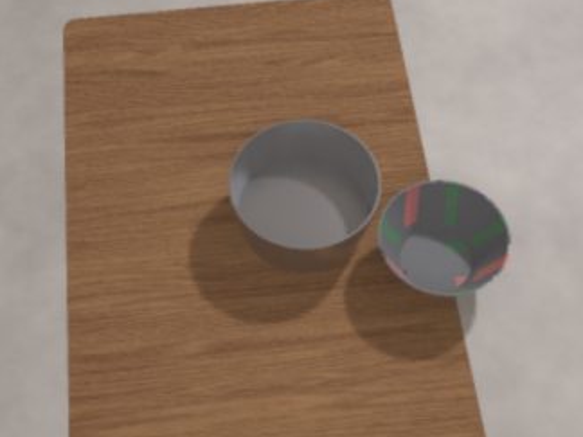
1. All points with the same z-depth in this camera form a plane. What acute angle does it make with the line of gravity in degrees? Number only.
60
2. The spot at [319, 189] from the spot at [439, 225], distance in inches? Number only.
3
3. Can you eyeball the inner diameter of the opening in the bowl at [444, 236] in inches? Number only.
3
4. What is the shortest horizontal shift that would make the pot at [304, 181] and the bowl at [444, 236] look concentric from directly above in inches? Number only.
4
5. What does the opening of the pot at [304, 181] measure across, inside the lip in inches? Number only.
4
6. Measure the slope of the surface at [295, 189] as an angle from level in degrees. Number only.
0
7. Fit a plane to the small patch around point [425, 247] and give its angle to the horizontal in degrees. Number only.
0
